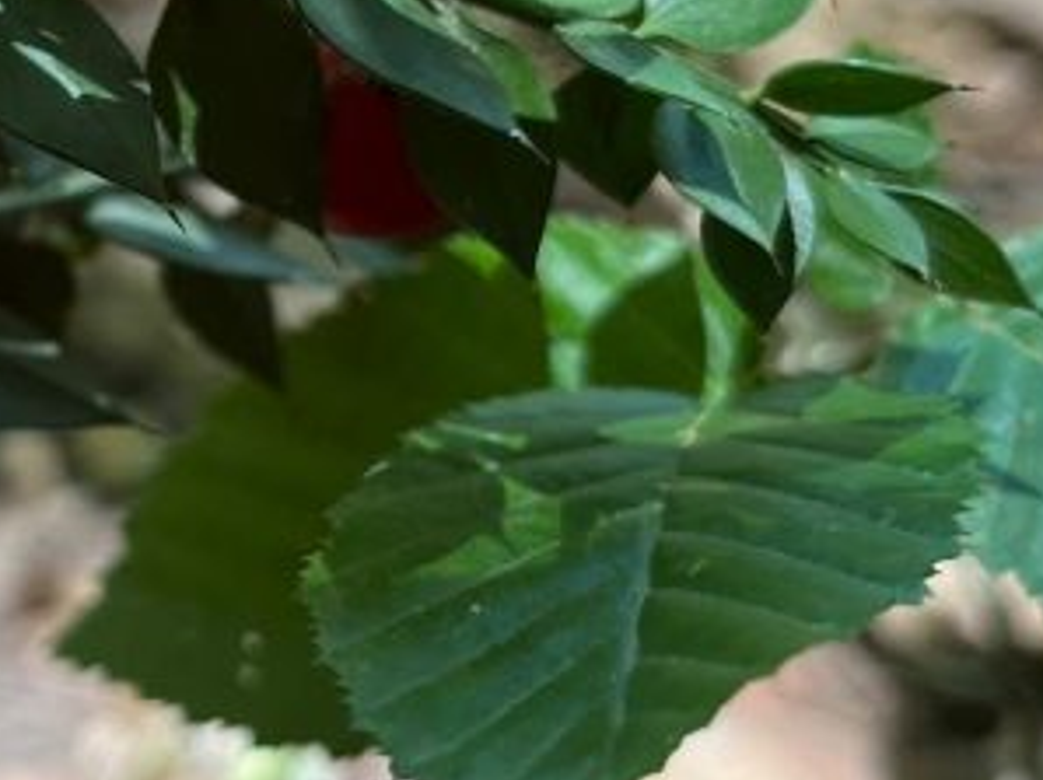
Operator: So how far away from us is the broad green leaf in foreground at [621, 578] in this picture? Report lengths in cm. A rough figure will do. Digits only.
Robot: 18
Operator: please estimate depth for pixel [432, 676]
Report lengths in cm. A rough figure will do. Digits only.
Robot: 18
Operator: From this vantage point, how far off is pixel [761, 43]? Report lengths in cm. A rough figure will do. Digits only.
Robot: 18
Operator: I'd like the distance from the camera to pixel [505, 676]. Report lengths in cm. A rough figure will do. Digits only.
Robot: 18
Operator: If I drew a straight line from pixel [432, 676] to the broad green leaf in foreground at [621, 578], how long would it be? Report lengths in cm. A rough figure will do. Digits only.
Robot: 1
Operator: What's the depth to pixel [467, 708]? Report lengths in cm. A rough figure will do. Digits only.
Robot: 18
